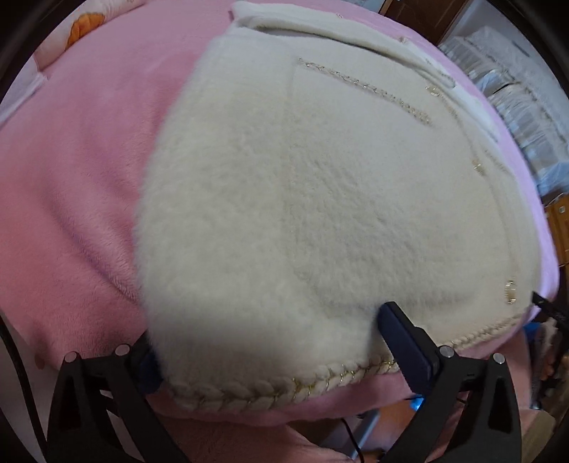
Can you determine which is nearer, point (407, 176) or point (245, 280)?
point (245, 280)

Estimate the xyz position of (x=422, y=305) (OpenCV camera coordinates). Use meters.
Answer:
(0.082, 0.038, 0.106)

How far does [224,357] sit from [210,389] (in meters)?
0.015

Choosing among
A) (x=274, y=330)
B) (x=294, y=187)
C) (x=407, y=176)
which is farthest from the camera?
(x=407, y=176)

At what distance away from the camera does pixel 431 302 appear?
10.8cm

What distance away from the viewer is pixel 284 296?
3.37 inches

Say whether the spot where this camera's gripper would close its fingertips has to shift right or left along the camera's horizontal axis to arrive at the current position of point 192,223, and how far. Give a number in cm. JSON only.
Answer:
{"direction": "left", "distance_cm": 3.6}

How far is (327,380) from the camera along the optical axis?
7.9cm

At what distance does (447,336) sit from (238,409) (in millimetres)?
132

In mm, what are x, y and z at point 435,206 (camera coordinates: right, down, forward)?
(107, -24, 127)

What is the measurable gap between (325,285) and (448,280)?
0.303 feet

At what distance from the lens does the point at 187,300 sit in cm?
7.4

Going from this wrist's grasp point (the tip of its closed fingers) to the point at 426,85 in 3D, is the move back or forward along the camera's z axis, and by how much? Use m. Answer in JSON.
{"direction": "forward", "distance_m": 0.053}

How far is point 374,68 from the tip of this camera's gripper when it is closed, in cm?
23.1

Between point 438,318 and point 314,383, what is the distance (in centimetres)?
9.0

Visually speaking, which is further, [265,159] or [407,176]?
[407,176]

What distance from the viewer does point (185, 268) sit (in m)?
0.077

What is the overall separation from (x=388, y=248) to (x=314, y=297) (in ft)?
0.159

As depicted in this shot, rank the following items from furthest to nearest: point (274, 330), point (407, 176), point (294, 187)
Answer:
point (407, 176) > point (294, 187) > point (274, 330)

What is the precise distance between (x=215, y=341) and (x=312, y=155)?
3.90 inches

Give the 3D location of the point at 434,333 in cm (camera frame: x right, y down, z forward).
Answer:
(9.4, 5.7, 10.4)

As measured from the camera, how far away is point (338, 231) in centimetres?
10.1

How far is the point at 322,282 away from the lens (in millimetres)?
93

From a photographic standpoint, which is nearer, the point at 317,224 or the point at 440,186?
the point at 317,224

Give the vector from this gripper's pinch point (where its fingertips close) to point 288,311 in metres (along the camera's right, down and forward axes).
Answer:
(0.002, -0.007, -0.047)

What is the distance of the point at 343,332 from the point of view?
0.296ft

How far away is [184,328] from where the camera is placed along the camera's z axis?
7.1 cm
